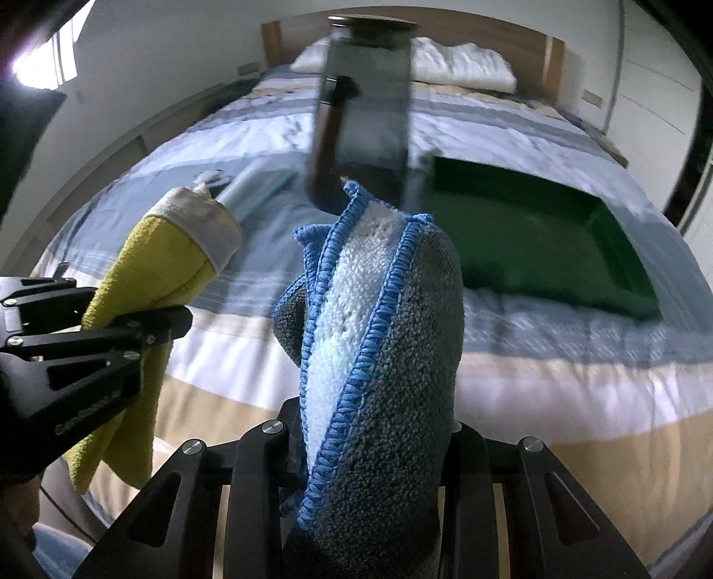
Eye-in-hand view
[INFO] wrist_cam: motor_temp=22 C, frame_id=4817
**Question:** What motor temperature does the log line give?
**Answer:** The log line gives a motor temperature of 22 C.

**Question:** Give the depth of the green tray located at <534, 240> relative to the camera.
**Answer:** around 30.0 centimetres

**Question:** What depth would a depth sensor at the camera report for the dark jar located at <366, 103>?
**Answer:** around 21.7 centimetres

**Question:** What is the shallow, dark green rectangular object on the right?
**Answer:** A green tray

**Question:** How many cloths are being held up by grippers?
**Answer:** Two cloths are being held up by grippers.

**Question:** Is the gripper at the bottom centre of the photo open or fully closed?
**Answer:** It is partly open, with its jaws apart around what it is holding.

